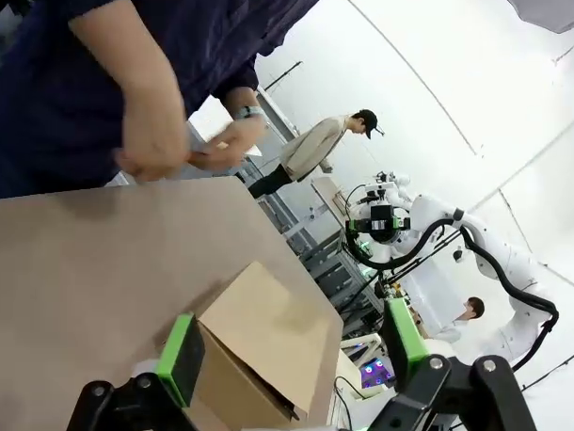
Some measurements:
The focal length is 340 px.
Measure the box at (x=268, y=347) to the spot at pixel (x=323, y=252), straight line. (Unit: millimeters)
2481
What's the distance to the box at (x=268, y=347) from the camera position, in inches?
17.7
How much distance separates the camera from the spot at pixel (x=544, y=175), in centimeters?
335.9
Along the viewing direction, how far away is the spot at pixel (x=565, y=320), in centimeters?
269.1
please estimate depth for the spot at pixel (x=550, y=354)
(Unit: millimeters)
2527
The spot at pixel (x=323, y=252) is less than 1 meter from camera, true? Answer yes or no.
no
